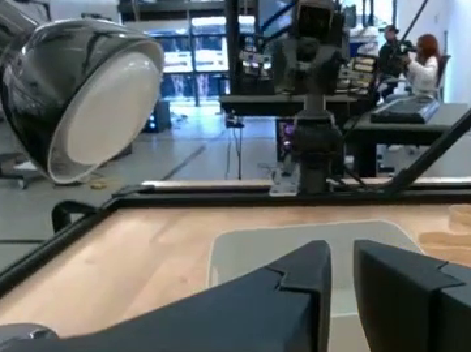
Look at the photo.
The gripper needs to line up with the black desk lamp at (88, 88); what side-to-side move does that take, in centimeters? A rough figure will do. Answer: Left by 15 centimeters
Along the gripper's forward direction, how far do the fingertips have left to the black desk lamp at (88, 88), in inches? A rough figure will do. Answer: 7 inches
